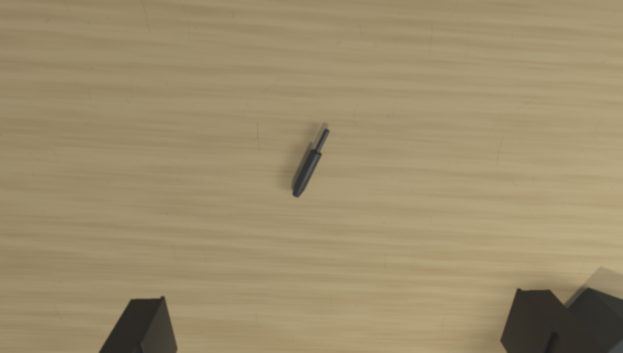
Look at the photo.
1. From where this photo was taken, how far away is the plug seen at (309,166) in millimeters? Reply in plain English.
239 mm, roughly.
2. Please report the distance between the lens and the surface at (217,201). (Unit: millimeters) Reply in plain English.
258 mm from the camera.
3. Who is nearer to the camera, the surface at (36,62) or the surface at (142,235)? Reply in plain English.
The surface at (36,62), by the look of it.
4. Distance of the surface at (555,86) from the lens in millimeters? Reply in plain English.
I'd say 229 mm.
5. Which is farther out, the surface at (261,6) or the surface at (322,158)? Reply in plain English.
It's the surface at (322,158).
6. Work out how far the surface at (615,58) is from the camera's viewpoint. (Unit: millimeters) Reply in plain English.
222 mm, roughly.
7. Any idea how far the plug seen at (309,166) is from the surface at (217,201) in millimeters? Reply in plain English.
Approximately 76 mm.
